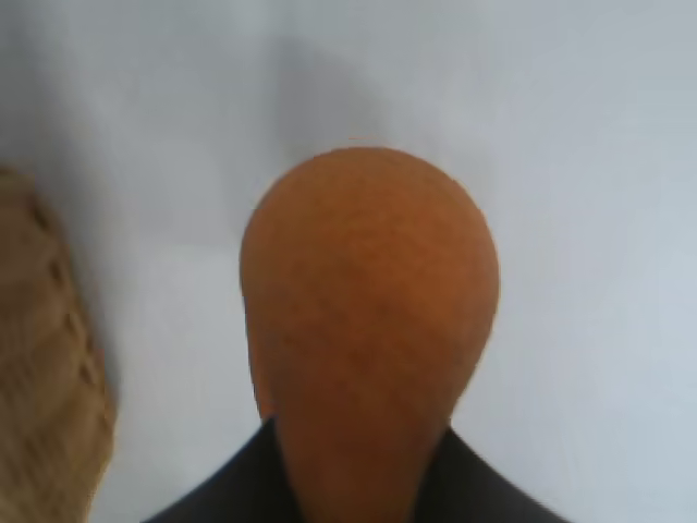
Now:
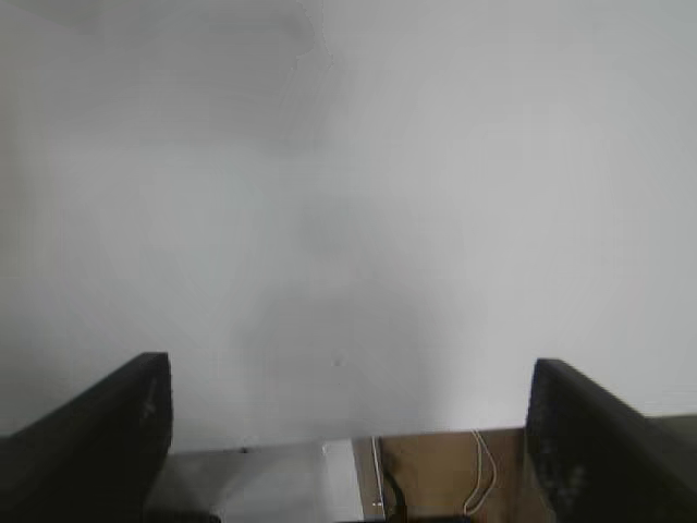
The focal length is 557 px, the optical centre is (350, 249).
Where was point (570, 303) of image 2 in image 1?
out of view
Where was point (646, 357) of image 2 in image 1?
out of view
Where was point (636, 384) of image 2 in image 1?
out of view
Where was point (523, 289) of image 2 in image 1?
out of view
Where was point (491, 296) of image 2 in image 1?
out of view
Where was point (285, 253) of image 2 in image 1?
out of view
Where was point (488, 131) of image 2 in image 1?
out of view
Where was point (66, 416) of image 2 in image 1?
on the gripper
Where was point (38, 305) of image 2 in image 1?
out of view
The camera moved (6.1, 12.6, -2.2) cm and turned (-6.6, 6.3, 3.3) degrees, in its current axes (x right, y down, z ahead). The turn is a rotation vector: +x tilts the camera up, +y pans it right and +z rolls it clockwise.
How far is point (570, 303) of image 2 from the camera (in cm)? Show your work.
In image 1: out of view, so can't triangulate
Estimated depth ≈ 30.3 cm
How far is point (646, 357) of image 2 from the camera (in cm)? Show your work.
In image 1: out of view, so can't triangulate
Estimated depth ≈ 31.5 cm
